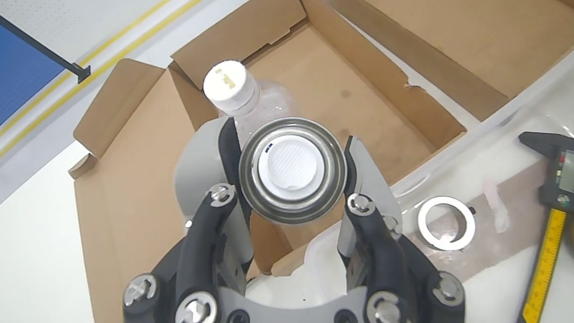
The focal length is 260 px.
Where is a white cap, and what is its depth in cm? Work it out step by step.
Pixel: (290, 163)
Edge pixels: (268, 144), (315, 191)
Size in the image = √((315 - 268)² + (191 - 144)²) = 66 px
Real size ≈ 2.8 cm
Distance = focal length × real size / size in the image = 260 × 2.8 / 66 = 11.0 cm
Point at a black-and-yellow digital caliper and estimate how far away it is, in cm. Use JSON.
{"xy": [567, 155], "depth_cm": 22.5}
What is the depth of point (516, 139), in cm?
25.8
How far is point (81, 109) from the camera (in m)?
1.941
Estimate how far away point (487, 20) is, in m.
0.318
